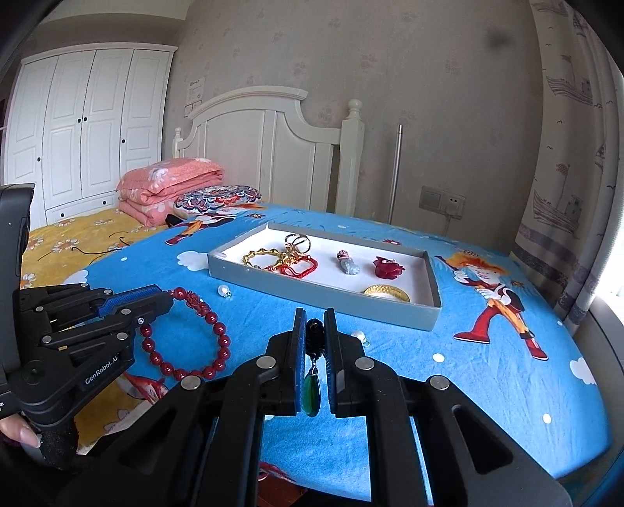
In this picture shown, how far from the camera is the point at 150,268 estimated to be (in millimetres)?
309

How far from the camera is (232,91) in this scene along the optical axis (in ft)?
3.442

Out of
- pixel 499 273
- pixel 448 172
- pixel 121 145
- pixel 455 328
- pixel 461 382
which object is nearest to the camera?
pixel 461 382

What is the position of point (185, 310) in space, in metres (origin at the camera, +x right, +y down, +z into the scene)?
(-0.142, 0.059, 0.237)

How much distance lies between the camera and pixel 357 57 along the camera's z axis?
29.73 inches

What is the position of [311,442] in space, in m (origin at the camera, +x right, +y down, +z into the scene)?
(-0.002, 0.121, 0.125)

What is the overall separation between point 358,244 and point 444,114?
705 mm

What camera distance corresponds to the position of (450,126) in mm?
681

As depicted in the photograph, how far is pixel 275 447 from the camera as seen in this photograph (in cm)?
11.8

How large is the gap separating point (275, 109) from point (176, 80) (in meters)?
1.447

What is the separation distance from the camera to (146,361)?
162mm

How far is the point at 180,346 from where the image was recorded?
0.189 metres

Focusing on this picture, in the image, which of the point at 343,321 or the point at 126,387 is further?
the point at 343,321

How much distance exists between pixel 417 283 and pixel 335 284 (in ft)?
0.397

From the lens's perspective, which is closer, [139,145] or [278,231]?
[278,231]

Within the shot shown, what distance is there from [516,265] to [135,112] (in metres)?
2.665

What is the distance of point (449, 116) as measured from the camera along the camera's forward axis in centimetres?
66.7
